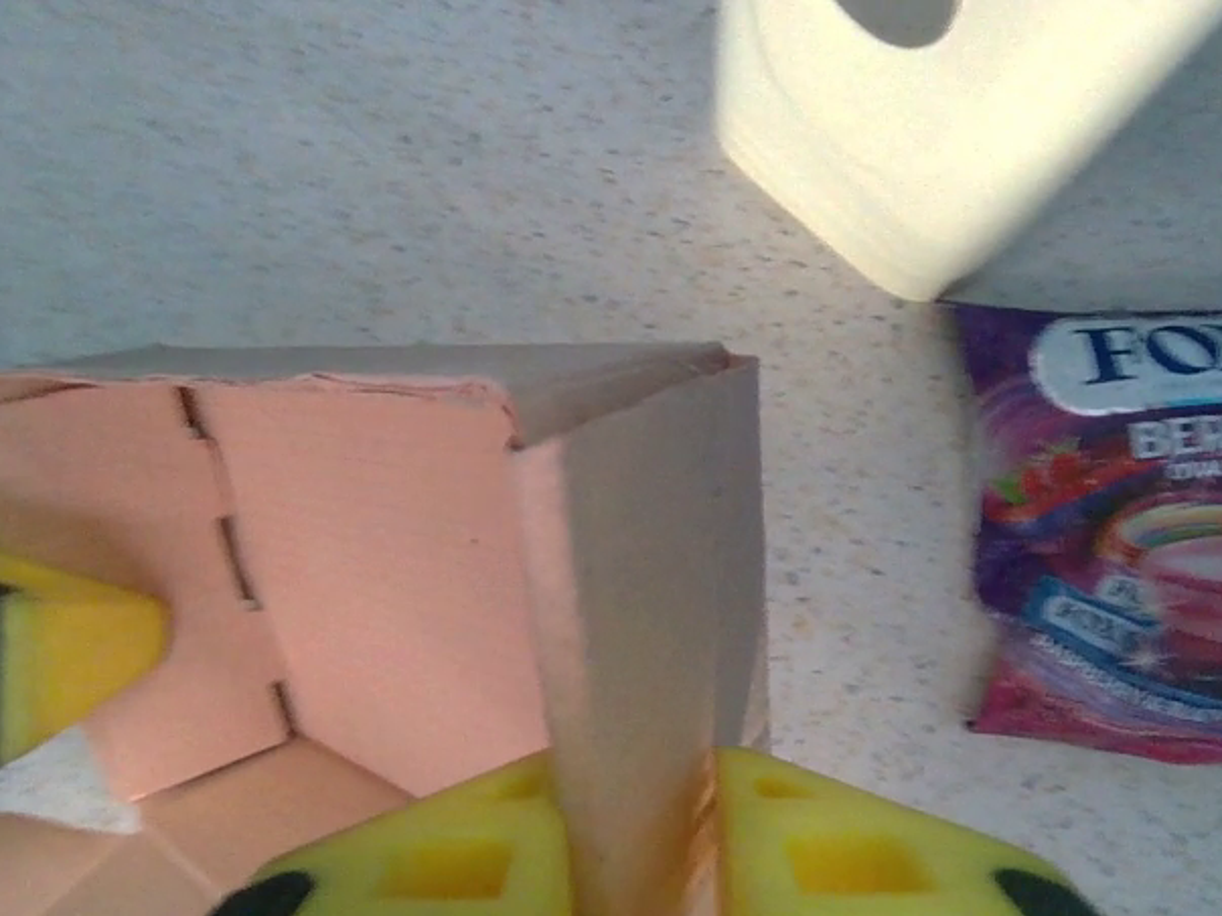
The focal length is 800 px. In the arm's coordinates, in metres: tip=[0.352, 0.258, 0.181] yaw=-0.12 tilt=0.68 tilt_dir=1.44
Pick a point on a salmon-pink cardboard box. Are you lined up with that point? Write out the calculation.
Salmon-pink cardboard box: pixel (436, 566)
Spot straight below the gripper: (647, 789)
Error right in the image: about -0.038 m
Error up in the image: about 0.033 m
Image right, in the arm's axes = (cos(yaw), sin(yaw)) = (cos(-0.12), sin(-0.12)) = (0.993, -0.120)
Image up, in the arm's axes = (-sin(yaw), cos(yaw)) = (0.120, 0.993)
Move = error right * image right + error up * image up = -0.038 * (0.993, -0.120) + 0.033 * (0.120, 0.993) = (-0.034, 0.037) m
Target = tip + move = (0.352, 0.258) + (-0.034, 0.037) = (0.318, 0.295) m
Distance to move = sqrt((-0.034)^2 + 0.037^2) = 0.050 m
Lined up (within 0.02 m)? 0.050 >= 0.02, so no
